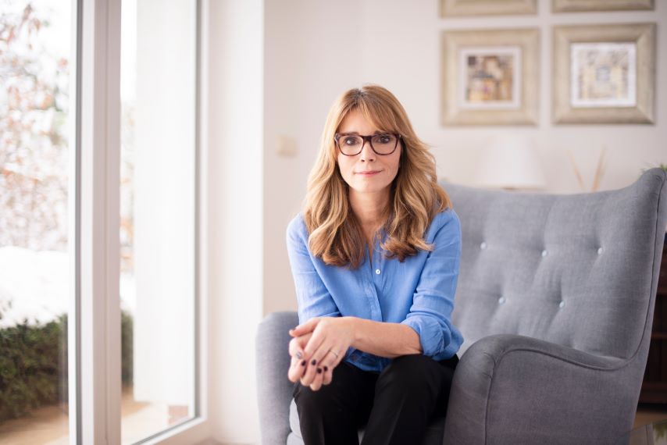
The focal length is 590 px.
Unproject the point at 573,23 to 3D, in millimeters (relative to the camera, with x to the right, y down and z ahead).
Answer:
(1240, -1026, 3051)

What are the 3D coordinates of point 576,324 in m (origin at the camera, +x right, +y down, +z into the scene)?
(0.63, 0.27, 1.54)

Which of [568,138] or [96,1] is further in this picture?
[568,138]

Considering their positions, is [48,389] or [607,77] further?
[607,77]

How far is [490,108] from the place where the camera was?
311 cm

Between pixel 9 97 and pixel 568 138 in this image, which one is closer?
pixel 9 97

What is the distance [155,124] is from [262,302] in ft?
2.69

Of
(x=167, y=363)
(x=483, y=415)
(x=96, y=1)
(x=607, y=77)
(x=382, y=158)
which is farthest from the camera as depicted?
(x=607, y=77)

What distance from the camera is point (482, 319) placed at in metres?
1.82

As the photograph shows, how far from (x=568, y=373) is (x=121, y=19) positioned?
5.30 feet

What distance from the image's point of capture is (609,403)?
52.3 inches

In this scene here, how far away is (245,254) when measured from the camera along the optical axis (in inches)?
96.2

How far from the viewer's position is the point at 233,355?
2.44 metres

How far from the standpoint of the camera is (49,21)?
160 cm

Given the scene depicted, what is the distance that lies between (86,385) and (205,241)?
32.2 inches

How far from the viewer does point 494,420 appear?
1.20 m

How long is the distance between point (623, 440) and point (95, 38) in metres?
1.71

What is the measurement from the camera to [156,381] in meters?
2.17

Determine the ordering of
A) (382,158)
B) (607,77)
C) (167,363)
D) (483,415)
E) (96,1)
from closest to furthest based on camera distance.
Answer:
(483,415) < (382,158) < (96,1) < (167,363) < (607,77)

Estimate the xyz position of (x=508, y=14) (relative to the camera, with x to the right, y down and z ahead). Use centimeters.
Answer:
(91, -109, 308)

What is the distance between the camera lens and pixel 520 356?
122 centimetres

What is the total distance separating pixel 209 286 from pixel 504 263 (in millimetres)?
1208

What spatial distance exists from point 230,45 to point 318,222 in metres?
1.28
